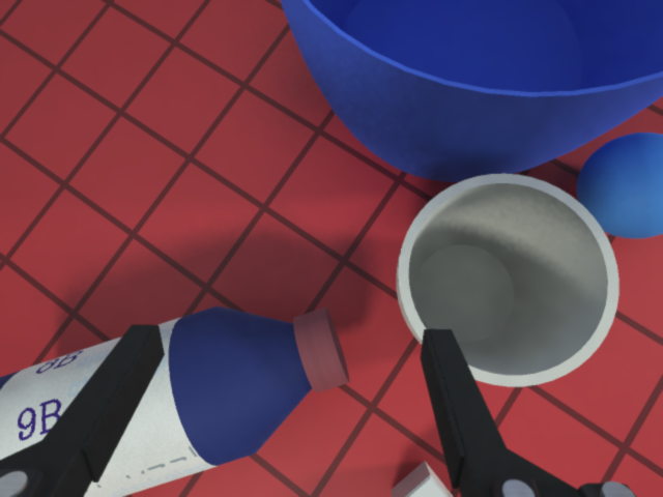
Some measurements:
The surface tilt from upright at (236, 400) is 56 degrees.
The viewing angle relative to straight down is 11 degrees.
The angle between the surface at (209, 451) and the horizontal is 47 degrees.
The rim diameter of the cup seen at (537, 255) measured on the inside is 5.8 cm.
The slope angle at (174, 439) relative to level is 27 degrees.
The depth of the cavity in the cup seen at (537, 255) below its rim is 6.2 cm.
